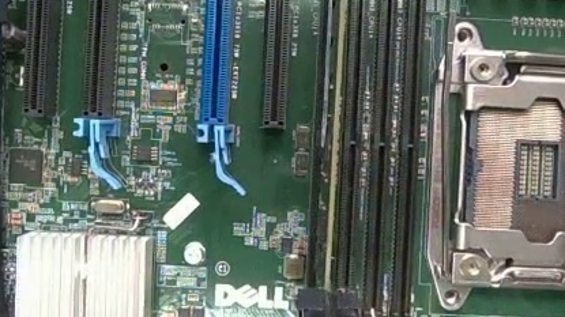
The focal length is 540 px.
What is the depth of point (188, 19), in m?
0.192
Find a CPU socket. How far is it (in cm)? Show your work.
Location: (539, 215)
Opposite edges: (532, 288), (540, 55)
Apparent size = sqrt((540 - 532)**2 + (288 - 55)**2) = 233 px
Real size ~ 8.3 cm
Distance = focal length * real size / apparent size = 540 * 8.3 / 233 = 19.2 cm
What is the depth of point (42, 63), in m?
0.184
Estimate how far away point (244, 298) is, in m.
0.191
